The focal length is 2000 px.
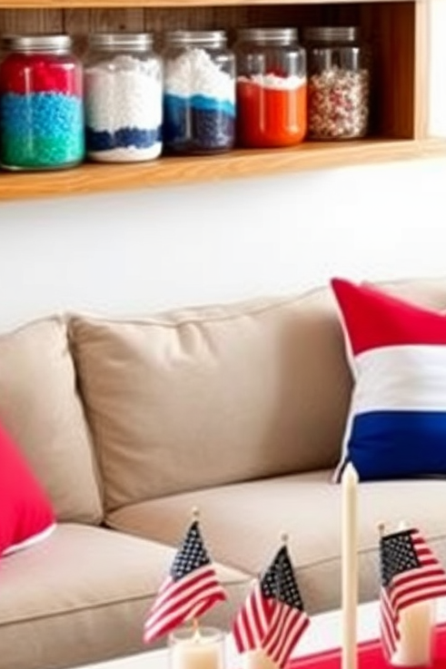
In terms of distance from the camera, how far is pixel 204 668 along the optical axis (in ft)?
8.45

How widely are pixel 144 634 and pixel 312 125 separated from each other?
5.17 feet

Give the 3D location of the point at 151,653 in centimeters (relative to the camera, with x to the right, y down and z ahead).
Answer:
(-11, 47, 294)

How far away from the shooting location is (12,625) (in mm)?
3256

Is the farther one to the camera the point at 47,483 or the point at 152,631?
the point at 47,483

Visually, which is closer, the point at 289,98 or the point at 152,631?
the point at 152,631

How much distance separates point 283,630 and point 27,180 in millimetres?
1533

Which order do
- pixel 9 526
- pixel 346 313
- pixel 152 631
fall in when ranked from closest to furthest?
pixel 152 631, pixel 9 526, pixel 346 313

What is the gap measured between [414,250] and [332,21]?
0.62 meters

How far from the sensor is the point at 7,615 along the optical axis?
3.26 m

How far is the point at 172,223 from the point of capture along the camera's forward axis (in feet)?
14.5

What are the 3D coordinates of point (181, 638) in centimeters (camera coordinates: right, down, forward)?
(-5, 40, 260)

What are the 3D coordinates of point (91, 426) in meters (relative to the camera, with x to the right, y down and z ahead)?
(-0.26, 0.18, 3.97)

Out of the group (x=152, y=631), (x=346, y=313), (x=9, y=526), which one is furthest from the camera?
(x=346, y=313)

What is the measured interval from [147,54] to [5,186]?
458 mm

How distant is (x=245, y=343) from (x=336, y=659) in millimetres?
1405

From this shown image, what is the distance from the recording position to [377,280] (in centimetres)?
477

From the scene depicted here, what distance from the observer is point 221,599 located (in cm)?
277

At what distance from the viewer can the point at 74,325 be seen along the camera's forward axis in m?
4.01

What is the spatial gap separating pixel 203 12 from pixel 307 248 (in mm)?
630

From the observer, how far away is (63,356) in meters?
3.94

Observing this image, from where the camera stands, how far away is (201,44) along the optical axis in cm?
422

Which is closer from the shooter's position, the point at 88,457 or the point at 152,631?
the point at 152,631
